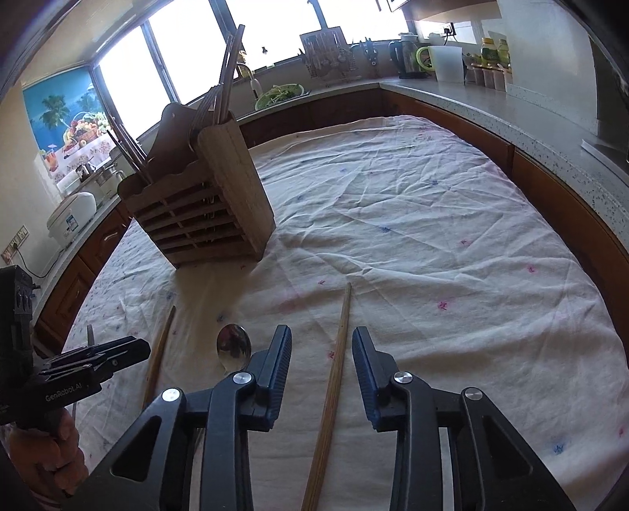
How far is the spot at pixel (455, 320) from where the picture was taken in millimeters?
139

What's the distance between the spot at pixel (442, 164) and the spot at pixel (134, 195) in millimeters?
376

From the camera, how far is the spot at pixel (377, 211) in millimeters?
238

